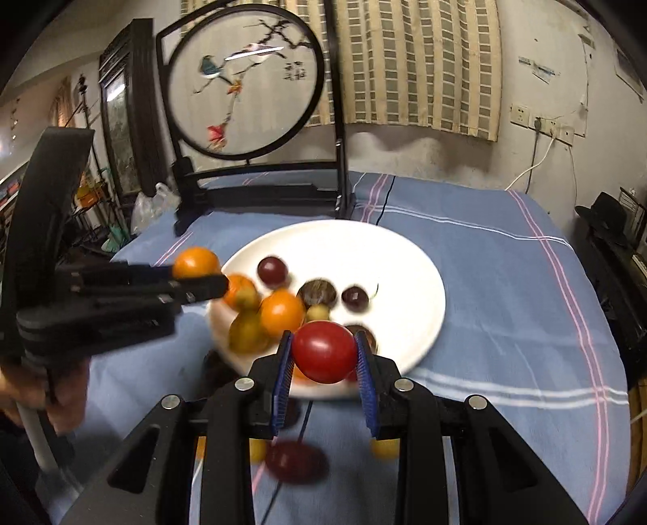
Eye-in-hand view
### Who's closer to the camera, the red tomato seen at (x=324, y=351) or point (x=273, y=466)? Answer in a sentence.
Comparing the red tomato seen at (x=324, y=351) and point (x=273, y=466), the smaller distance from the camera belongs to the red tomato seen at (x=324, y=351).

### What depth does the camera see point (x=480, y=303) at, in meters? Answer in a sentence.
From the viewpoint of this photo, point (x=480, y=303) is 0.258 meters away.

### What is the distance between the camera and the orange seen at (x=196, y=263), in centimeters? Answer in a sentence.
The distance from the camera to the orange seen at (x=196, y=263) is 15.6 centimeters.

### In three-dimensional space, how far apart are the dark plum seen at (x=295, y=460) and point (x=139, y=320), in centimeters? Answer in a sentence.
From the dark plum seen at (x=295, y=460) to point (x=139, y=320) it is 12.8 centimeters.

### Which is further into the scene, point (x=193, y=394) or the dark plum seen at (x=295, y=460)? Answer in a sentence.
Of the two, point (x=193, y=394) and the dark plum seen at (x=295, y=460), the farther is point (x=193, y=394).

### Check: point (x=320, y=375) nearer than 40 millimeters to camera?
no

